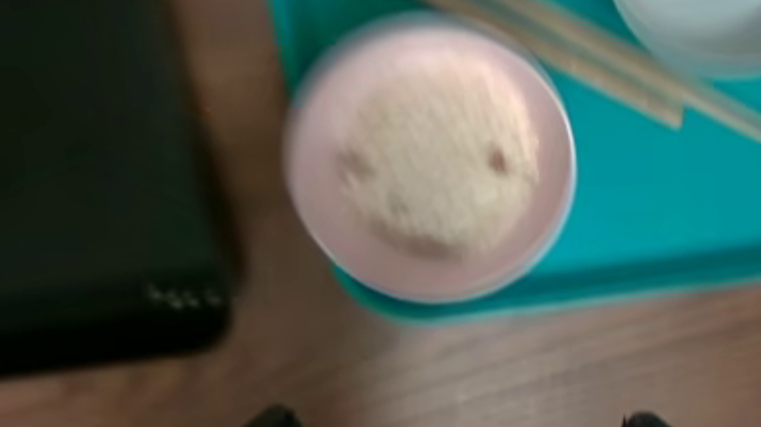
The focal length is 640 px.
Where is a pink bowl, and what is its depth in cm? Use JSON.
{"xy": [415, 278], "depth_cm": 30.1}
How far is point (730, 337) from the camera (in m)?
0.362
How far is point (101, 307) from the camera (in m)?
0.334
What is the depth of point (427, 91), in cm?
29.2
